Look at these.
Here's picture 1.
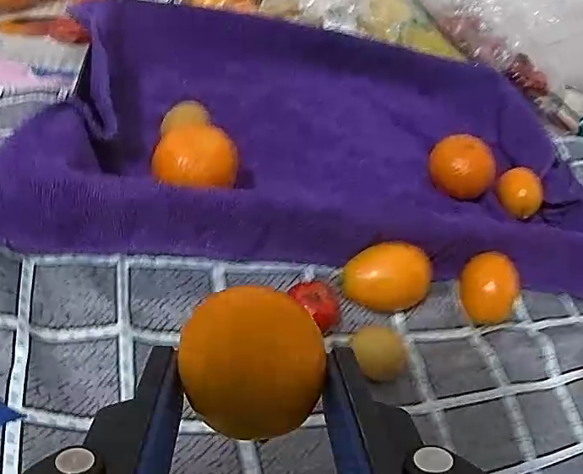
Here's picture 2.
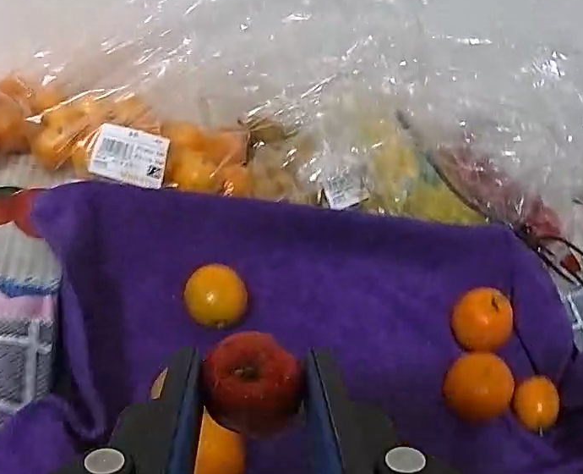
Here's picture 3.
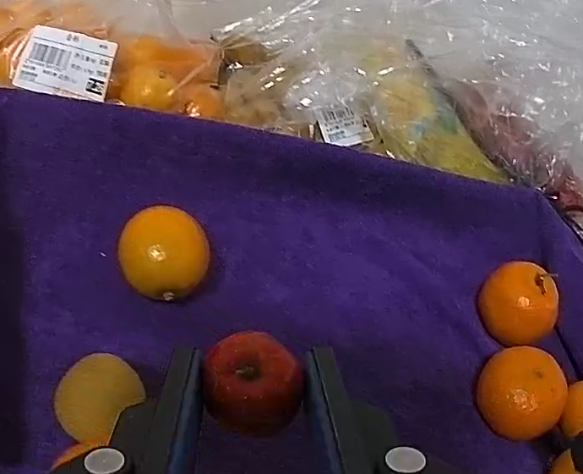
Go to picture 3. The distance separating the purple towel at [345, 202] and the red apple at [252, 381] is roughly 170 mm.
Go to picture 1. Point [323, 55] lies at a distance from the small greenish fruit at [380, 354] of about 253 mm.
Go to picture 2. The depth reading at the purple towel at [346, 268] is 354 mm.
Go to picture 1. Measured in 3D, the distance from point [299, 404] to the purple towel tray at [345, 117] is 272 mm.
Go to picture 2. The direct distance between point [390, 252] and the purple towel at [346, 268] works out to 37 mm.
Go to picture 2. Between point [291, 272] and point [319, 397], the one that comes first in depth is point [319, 397].
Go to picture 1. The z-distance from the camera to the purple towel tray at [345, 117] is 350 mm.
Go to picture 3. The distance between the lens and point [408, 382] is 209 mm.
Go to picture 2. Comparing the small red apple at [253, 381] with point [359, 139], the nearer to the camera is the small red apple at [253, 381].
